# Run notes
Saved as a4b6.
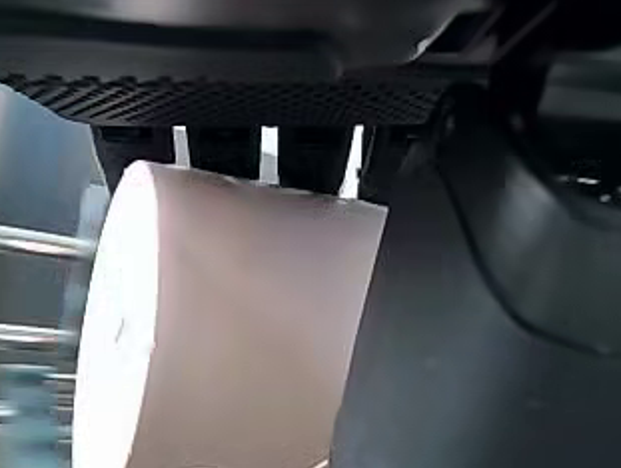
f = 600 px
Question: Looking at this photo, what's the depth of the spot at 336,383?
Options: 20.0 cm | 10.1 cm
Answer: 10.1 cm

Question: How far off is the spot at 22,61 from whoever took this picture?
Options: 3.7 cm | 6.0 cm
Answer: 6.0 cm

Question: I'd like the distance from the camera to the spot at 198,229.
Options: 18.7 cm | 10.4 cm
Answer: 10.4 cm

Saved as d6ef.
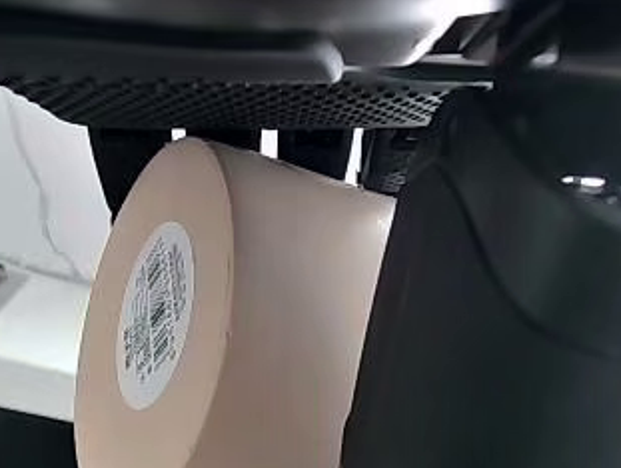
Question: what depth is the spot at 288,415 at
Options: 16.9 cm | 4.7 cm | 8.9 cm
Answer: 8.9 cm

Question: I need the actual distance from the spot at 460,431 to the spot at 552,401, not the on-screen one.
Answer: 1.0 cm

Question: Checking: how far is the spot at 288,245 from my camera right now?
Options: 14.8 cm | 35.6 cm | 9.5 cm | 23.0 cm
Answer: 9.5 cm

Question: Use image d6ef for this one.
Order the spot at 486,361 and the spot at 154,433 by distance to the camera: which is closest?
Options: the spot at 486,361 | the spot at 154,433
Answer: the spot at 486,361

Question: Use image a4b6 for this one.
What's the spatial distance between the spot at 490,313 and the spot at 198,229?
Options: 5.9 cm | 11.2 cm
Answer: 5.9 cm

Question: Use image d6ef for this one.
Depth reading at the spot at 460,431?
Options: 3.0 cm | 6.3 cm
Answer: 6.3 cm

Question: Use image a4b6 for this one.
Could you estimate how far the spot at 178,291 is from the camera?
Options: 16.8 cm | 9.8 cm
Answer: 9.8 cm

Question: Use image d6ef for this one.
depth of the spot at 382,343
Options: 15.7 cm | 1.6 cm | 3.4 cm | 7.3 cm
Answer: 7.3 cm

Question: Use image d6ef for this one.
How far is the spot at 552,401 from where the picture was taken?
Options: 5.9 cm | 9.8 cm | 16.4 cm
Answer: 5.9 cm

